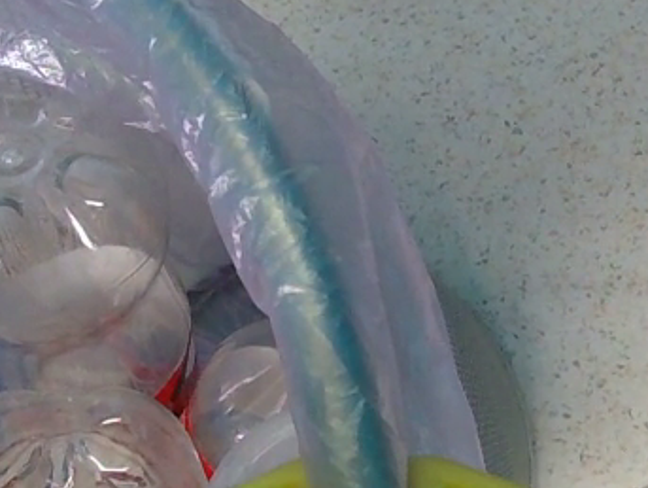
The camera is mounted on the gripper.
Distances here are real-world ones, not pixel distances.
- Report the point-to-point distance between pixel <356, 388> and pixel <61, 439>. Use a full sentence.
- From pixel <356, 388> to pixel <61, 439> it is 151 mm.
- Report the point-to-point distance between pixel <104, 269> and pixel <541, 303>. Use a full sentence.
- Pixel <541, 303> lies at a distance from pixel <104, 269> of about 218 mm.
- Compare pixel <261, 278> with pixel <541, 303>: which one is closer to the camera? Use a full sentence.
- Of pixel <541, 303> and pixel <261, 278>, the one nearer the lens is pixel <261, 278>.
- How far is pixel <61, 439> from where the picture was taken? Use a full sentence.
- Measured from the camera, pixel <61, 439> is 206 mm away.
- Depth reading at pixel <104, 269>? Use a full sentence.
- Pixel <104, 269> has a depth from the camera of 214 mm.
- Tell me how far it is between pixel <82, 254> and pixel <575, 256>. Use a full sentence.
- Taking depth into account, pixel <82, 254> and pixel <575, 256> are 235 mm apart.
